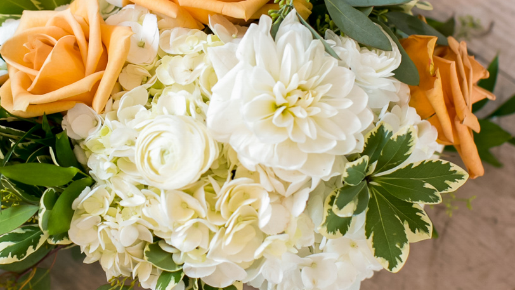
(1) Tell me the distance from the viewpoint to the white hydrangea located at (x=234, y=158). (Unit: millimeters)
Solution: 457 millimeters
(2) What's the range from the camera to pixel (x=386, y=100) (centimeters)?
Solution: 46.5 centimeters
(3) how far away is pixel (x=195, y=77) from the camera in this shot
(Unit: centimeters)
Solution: 45.6 centimeters
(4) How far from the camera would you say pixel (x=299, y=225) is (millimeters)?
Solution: 461 millimeters
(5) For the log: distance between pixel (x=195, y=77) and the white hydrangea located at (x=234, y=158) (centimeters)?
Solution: 4.7 centimeters
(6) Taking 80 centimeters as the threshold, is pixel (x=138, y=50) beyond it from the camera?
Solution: no
